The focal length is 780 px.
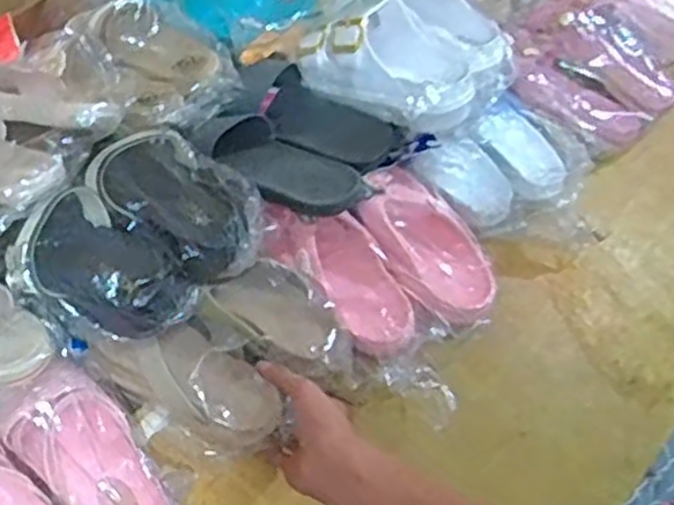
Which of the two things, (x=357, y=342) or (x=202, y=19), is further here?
(x=202, y=19)

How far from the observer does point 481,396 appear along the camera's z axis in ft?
2.656

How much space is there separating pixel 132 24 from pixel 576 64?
0.510 m

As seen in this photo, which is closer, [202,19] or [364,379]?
[364,379]

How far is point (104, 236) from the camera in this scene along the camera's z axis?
2.209ft

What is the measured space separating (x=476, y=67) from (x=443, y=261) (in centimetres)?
20.5

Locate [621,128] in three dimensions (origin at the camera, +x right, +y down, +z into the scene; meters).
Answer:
(0.311, -0.135, 0.967)

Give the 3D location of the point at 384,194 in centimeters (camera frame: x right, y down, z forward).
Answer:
(4.3, -5.6, 81.9)

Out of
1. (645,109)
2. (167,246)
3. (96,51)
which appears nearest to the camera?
(167,246)

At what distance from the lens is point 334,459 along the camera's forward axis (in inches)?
22.29

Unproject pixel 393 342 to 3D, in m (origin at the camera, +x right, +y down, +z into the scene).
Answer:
(0.050, 0.088, 0.761)

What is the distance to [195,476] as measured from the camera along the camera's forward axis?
0.694 meters

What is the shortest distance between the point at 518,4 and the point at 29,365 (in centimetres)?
70.2

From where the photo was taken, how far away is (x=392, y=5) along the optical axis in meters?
0.876

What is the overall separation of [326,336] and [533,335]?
9.87 inches

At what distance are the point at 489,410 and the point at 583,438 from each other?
0.097m

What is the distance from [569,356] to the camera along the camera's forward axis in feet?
2.815

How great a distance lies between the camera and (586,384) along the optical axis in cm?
85.0

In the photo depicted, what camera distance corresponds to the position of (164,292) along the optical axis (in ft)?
2.222

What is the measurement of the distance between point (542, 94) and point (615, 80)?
95 mm

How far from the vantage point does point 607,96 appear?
98.2 centimetres

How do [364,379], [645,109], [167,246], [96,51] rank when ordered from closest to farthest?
[167,246] < [364,379] < [96,51] < [645,109]
